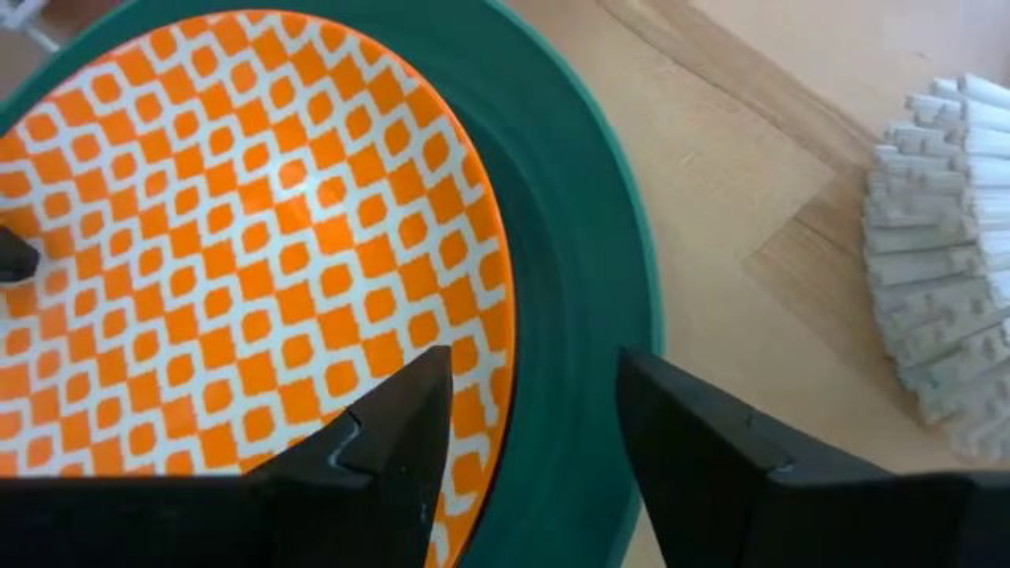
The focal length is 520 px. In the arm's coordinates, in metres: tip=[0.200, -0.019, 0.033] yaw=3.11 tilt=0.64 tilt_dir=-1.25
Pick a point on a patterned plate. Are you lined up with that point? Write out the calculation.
Patterned plate: at (246, 196)
Spot straight below the gripper: (570, 373)
Offset right in the image ~ -0.107 m
Offset up in the image ~ 0.060 m
Image right, in the arm's axes = (cos(yaw), sin(yaw)) = (cos(3.11), sin(3.11)) = (-1.000, 0.032)
Image up, in the arm's axes = (-sin(yaw), cos(yaw)) = (-0.032, -1.000)
Move = offset right * image right + offset up * image up = -0.107 * (-1.000, 0.032) + 0.060 * (-0.032, -1.000) = (0.105, -0.063) m
New position = tip + move = (0.200, -0.019) + (0.105, -0.063) = (0.305, -0.082) m
Length of the move = sqrt(0.105**2 + (-0.063)**2) = 0.122 m
Lined up (within 0.02 m)? 0.122 >= 0.02, so no
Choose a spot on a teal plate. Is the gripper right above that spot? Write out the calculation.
Teal plate: at (559, 513)
Spot straight below the gripper: (570, 373)
Offset right in the image ~ -0.004 m
Offset up in the image ~ -0.035 m
Image right, in the arm's axes = (cos(yaw), sin(yaw)) = (cos(3.11), sin(3.11)) = (-1.000, 0.032)
Image up, in the arm's axes = (-sin(yaw), cos(yaw)) = (-0.032, -1.000)
Move = offset right * image right + offset up * image up = -0.004 * (-1.000, 0.032) + (-0.035) * (-0.032, -1.000) = (0.005, 0.035) m
New position = tip + move = (0.200, -0.019) + (0.005, 0.035) = (0.205, 0.016) m
Length of the move = sqrt(0.005**2 + 0.035**2) = 0.035 m
Lined up (within 0.02 m)? 0.035 >= 0.02, so no
